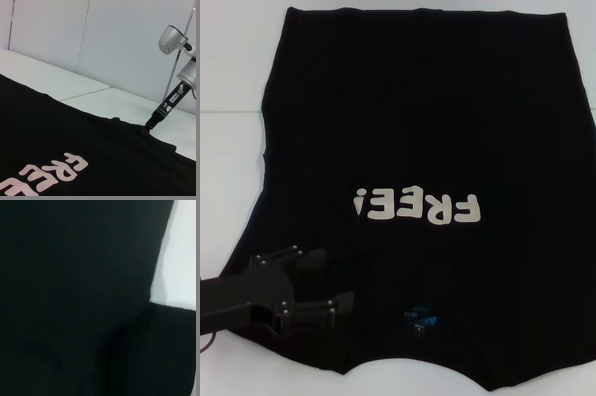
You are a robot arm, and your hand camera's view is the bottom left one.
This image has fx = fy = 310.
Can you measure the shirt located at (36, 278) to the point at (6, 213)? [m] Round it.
The actual distance between the shirt located at (36, 278) and the point at (6, 213) is close to 0.08 m.
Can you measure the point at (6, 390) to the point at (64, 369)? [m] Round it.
The actual distance between the point at (6, 390) and the point at (64, 369) is close to 0.04 m.
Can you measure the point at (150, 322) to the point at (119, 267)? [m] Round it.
The actual distance between the point at (150, 322) and the point at (119, 267) is close to 0.05 m.
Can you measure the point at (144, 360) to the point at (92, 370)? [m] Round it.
The actual distance between the point at (144, 360) and the point at (92, 370) is close to 0.04 m.
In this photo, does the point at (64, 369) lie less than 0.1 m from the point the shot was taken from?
no
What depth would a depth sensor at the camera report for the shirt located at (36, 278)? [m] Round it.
The distance from the camera to the shirt located at (36, 278) comes out to 0.25 m.
